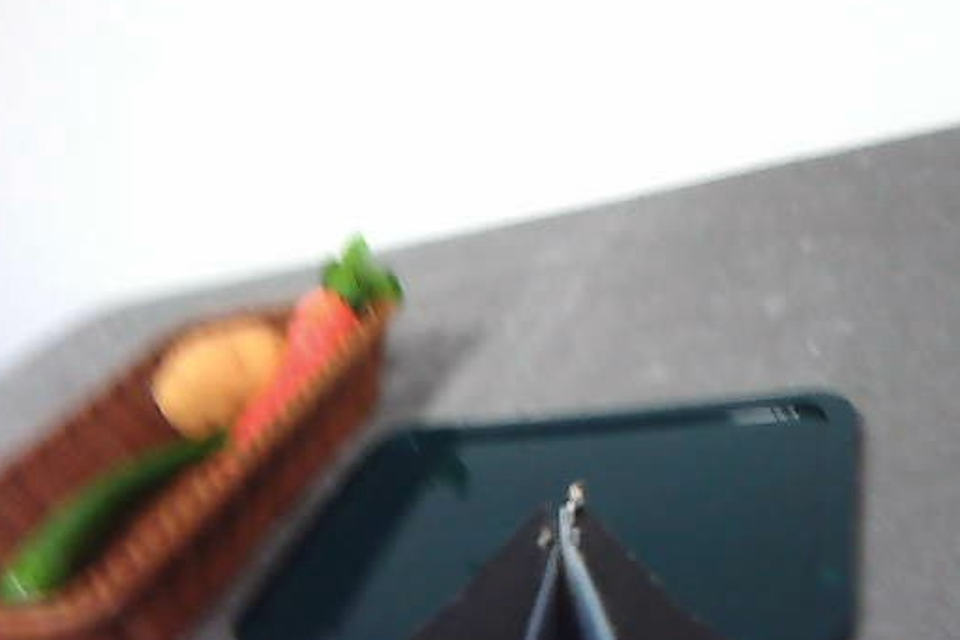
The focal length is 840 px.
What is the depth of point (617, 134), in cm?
75.2
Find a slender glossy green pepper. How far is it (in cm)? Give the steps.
Pixel: (81, 524)
Endpoints: (84, 486), (117, 524)
Apparent size = √((117 − 84)² + (524 − 486)²) = 50 px
Real size ≈ 2.8 cm
Distance = focal length × real size / apparent size = 840 × 2.8 / 50 = 47.0 cm
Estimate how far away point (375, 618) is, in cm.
35.9
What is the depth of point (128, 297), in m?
0.99
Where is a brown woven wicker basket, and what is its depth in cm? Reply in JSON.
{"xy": [130, 605], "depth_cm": 34.8}
